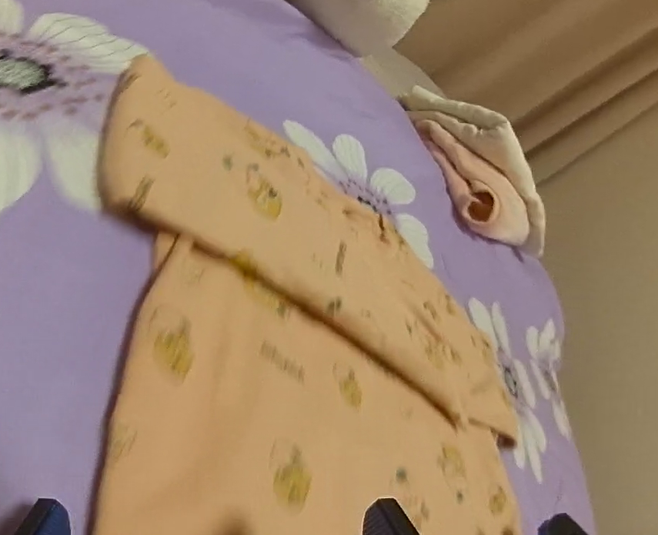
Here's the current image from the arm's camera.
**Question:** which one is more distant the surface at 374,302 or the surface at 183,268
Return JSON.
**Answer:** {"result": "surface at 374,302"}

**Question:** What depth does the camera see the surface at 2,530 at (inches)? No need to be exact. Return JSON.
**Answer:** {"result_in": 3}

**Question:** which is deeper the surface at 546,183 or the surface at 389,11
Return JSON.
**Answer:** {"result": "surface at 546,183"}

